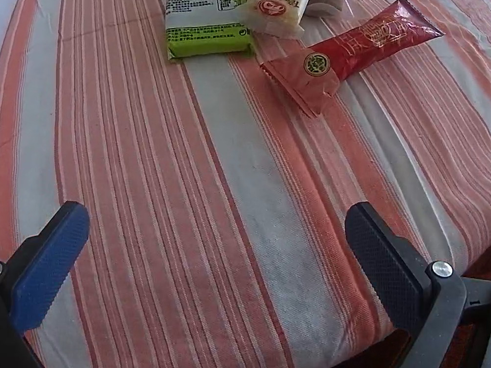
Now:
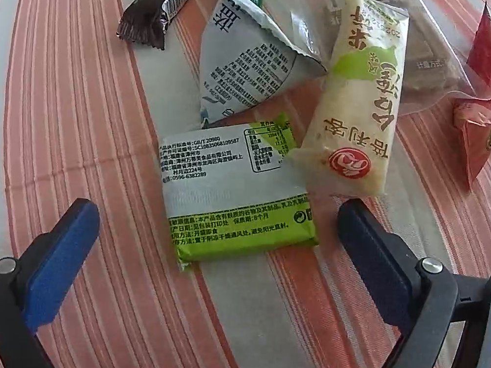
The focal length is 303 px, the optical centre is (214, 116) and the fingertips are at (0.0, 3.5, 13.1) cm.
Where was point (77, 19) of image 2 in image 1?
out of view
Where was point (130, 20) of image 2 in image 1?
out of view
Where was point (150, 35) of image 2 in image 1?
out of view
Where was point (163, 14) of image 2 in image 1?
out of view
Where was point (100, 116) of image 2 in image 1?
[129, 2]
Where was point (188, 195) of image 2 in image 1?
[179, 19]
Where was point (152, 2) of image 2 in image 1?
out of view
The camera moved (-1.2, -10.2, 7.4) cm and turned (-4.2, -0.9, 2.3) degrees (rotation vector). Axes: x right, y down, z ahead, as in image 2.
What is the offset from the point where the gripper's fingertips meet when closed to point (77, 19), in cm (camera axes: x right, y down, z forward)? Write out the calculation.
In image 1: out of view, so can't triangulate
Depth by eye: about 17.4 cm
Right of the camera: about -8.8 cm
Down from the camera: about -6.2 cm
From the fingertips = (right, down, depth) - fingertips = (-8.8, -6.2, 17.4) - (0.0, 3.5, 13.1) = (-8.8, -9.7, 4.3) cm
Would closing now pinch that exact spot? no
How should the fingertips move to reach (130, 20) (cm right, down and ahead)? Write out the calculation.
In image 1: out of view, so can't triangulate
Depth by eye: about 15.0 cm
Right of the camera: about -4.5 cm
Down from the camera: about -5.0 cm
From the fingertips = (right, down, depth) - fingertips = (-4.5, -5.0, 15.0) - (0.0, 3.5, 13.1) = (-4.5, -8.5, 1.9) cm
Would closing now pinch that exact spot? no
